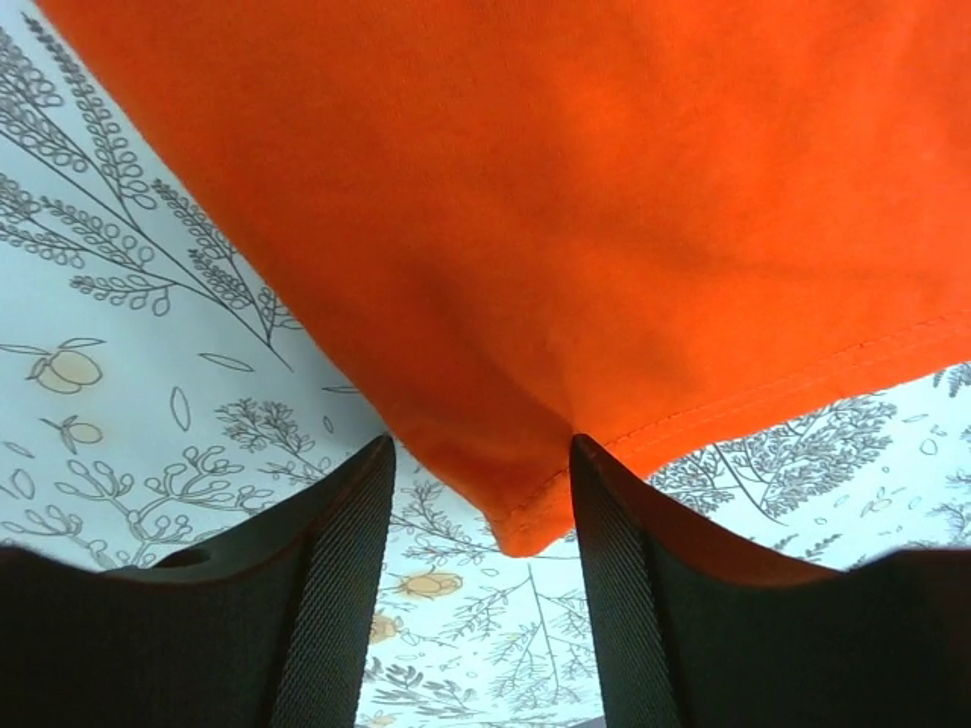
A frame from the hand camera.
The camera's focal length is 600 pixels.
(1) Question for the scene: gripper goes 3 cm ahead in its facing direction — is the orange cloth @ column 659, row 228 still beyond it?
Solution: No
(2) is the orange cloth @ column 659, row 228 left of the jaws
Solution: No
